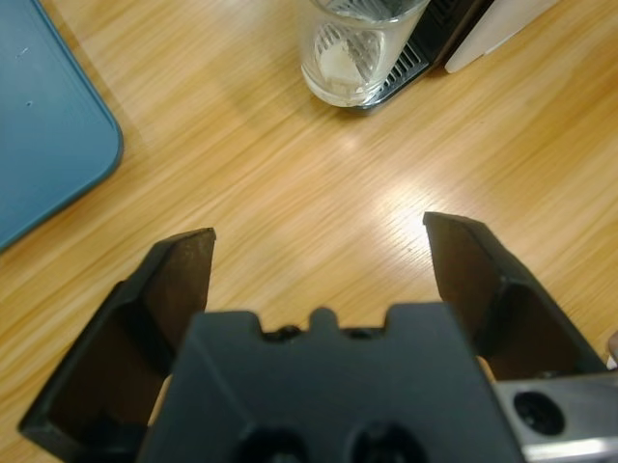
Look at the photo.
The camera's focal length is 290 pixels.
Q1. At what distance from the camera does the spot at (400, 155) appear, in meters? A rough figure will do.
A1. 0.24

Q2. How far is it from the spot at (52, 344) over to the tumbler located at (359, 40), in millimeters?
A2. 298

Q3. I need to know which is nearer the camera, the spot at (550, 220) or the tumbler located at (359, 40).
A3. tumbler located at (359, 40)

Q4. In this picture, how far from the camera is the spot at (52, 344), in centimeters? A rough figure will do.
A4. 22

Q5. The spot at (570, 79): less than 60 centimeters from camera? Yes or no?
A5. Yes.

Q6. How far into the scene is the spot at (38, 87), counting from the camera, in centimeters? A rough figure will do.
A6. 22

